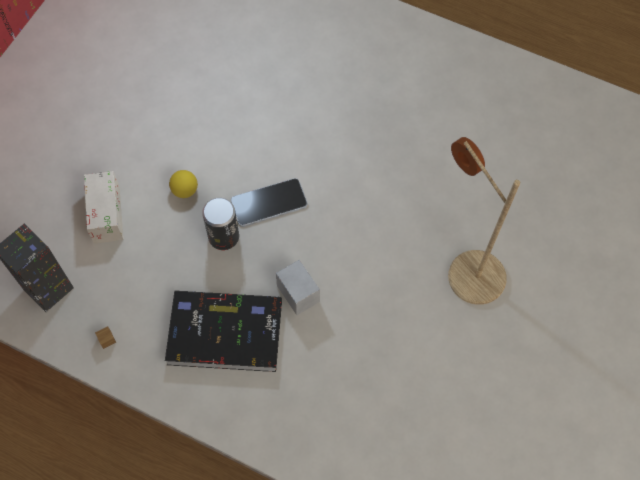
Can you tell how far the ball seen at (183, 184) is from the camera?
1.94 meters
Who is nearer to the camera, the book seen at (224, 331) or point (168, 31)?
the book seen at (224, 331)
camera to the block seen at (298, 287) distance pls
1.83 meters
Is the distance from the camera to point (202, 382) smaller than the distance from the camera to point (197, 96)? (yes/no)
yes
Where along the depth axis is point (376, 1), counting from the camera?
2.22 meters
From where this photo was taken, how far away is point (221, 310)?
1.85 meters
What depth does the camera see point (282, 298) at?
1.90 meters
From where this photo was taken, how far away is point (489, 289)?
1.89 meters
